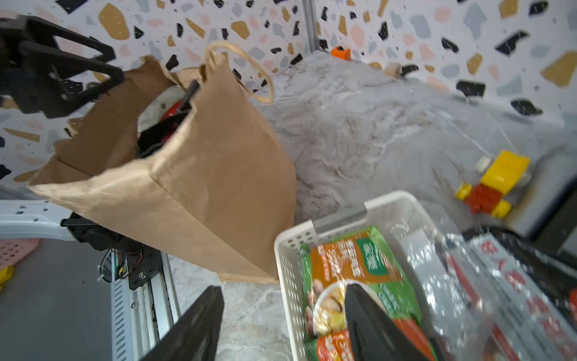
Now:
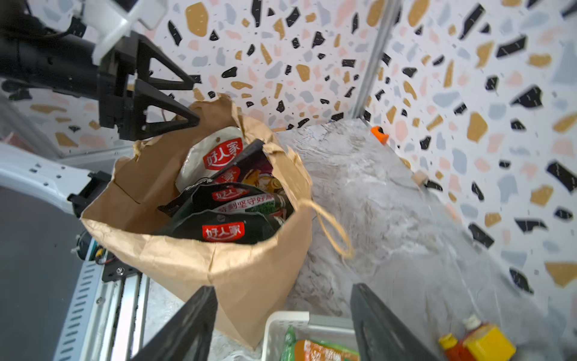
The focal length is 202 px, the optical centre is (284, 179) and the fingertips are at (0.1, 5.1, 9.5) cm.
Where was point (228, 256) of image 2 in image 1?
[163, 150]
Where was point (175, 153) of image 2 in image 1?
[123, 130]
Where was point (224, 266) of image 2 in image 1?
[162, 159]
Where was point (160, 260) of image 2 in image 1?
[106, 185]
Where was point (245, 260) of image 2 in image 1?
[177, 143]
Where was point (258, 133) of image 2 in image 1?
[193, 76]
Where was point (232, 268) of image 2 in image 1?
[168, 157]
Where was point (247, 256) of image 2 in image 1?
[177, 138]
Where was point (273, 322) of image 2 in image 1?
[281, 244]
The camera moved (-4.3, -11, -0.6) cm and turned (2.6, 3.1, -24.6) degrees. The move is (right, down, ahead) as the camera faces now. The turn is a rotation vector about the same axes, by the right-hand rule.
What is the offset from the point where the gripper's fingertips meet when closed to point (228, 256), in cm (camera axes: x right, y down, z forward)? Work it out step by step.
Match in image 1: (163, 150)
Lens distortion: small
Corrected for the turn = (163, 150) rotated by (-2.6, -3.1, 24.6) degrees = (171, 107)
Shift in y = 107 − 256 = -149 px
Pixels from centre = 107 − 179 = -72 px
Depth = (focal length × move down − pixels from centre × move ahead) ÷ shift = (202 × (-11) − (-72) × (-0.6)) ÷ (-149) = (-2222 − 43.2) ÷ (-149) = -2265.2 ÷ (-149) = 15.2 cm
Right of the camera ≈ -4.2 cm
Down from the camera ≈ 5.4 cm
From the fingertips = (right, down, depth) − fingertips = (-4.2, 5.4, 15.2) − (0.1, 5.1, 9.5) = (-4.3, 0.3, 5.7) cm
Would closing now pinch that exact spot? no
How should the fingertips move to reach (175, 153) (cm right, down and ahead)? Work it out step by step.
Match in image 1: (123, 130)
Lens distortion: small
Corrected for the turn = (123, 130) rotated by (-2.6, -3.1, 24.6) degrees = (142, 71)
Shift in y = 71 − 153 = -82 px
Pixels from centre = 71 − 179 = -108 px
Depth = (focal length × move down − pixels from centre × move ahead) ÷ shift = (202 × (-11) − (-108) × (-0.6)) ÷ (-82) = (-2222 − 64.8) ÷ (-82) = -2286.8 ÷ (-82) = 27.9 cm
Right of the camera ≈ -15.1 cm
Down from the camera ≈ -3.3 cm
From the fingertips = (right, down, depth) − fingertips = (-15.1, -3.3, 27.9) − (0.1, 5.1, 9.5) = (-15.2, -8.4, 18.4) cm
Would closing now pinch that exact spot? no
